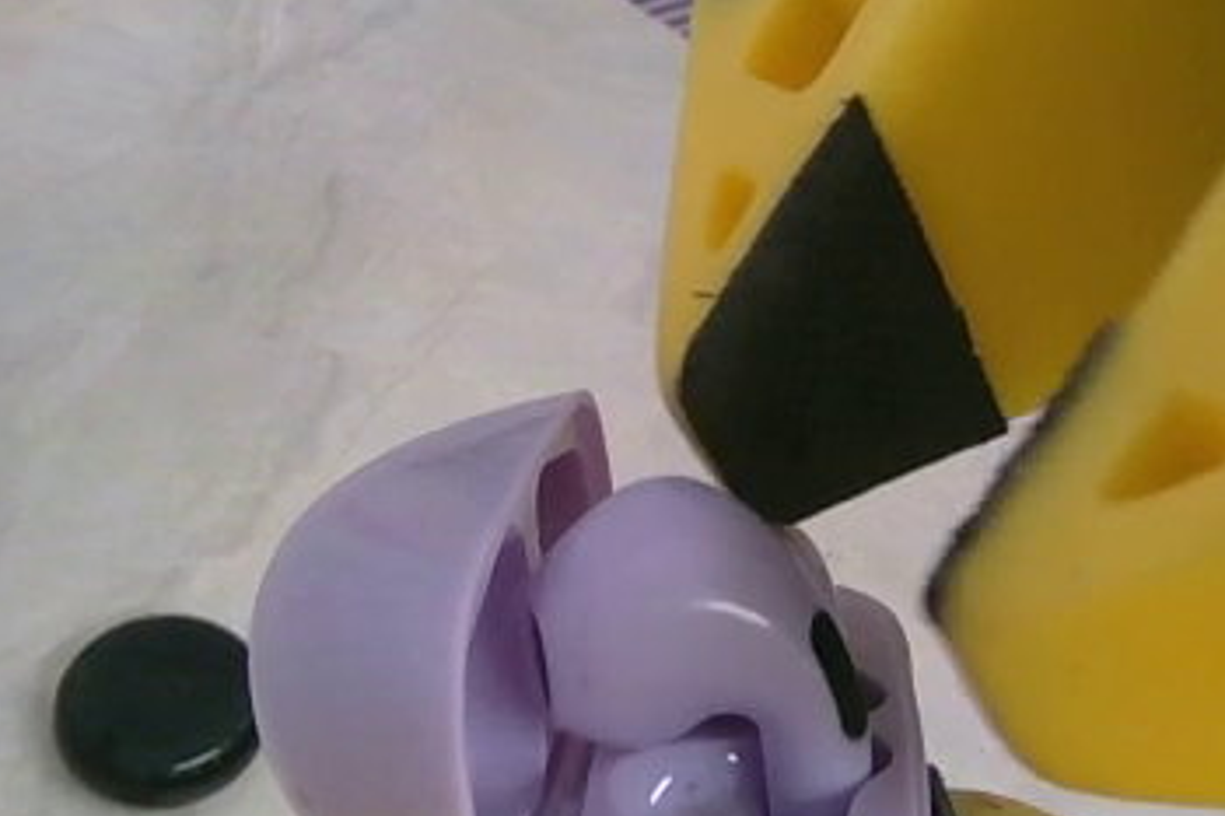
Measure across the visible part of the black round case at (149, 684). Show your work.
True span ~ 4.8 cm
Edge pixels: (141, 617), (164, 808)
Apparent span = sqrt((164 - 141)**2 + (808 - 617)**2) = 192 px
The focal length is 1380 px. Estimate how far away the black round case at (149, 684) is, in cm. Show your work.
Distance = focal length * true span / apparent span = 1380 * 4.8 / 192 = 34.5 cm
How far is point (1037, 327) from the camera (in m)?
0.097
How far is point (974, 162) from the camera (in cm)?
8.9
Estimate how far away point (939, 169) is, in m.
0.088
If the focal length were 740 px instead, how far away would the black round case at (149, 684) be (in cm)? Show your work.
Distance = focal length * true span / apparent span = 740 * 4.8 / 192 = 18.5 cm
